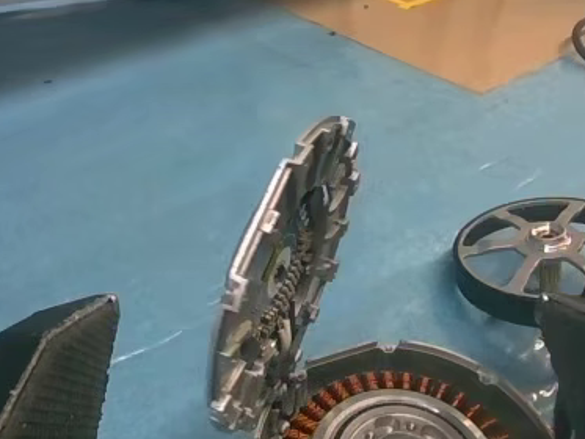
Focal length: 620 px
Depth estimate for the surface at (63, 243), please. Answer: ~12.0 inches
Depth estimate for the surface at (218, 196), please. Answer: ~13.6 inches
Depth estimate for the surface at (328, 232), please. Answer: ~7.1 inches
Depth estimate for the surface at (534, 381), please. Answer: ~9.6 inches
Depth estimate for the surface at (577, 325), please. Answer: ~3.6 inches
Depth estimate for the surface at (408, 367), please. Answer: ~8.4 inches
